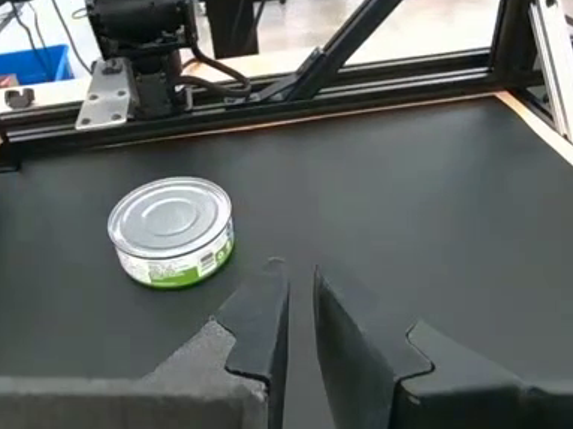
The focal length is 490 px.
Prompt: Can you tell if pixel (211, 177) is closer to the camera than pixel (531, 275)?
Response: No.

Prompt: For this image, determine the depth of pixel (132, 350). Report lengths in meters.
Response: 0.287 meters.

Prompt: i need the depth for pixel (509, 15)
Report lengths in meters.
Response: 0.478 meters.

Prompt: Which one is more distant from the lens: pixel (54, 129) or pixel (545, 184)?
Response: Pixel (54, 129).

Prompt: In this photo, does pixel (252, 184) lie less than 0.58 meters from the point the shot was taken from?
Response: Yes.

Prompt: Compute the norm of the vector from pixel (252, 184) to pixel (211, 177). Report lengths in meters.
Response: 0.038 meters.

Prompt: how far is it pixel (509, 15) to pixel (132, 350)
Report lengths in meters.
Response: 0.455 meters.

